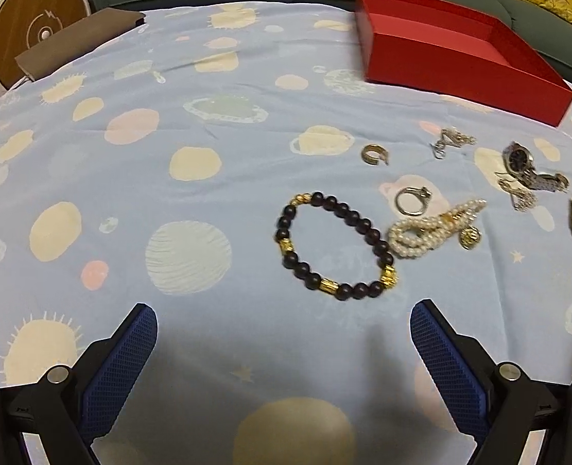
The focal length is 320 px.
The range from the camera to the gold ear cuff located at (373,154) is 8.3 inches.
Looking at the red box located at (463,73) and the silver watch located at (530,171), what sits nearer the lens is the silver watch.
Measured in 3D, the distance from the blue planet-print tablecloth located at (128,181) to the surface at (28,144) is 6.1 inches.
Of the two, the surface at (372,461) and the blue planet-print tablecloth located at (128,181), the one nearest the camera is the surface at (372,461).
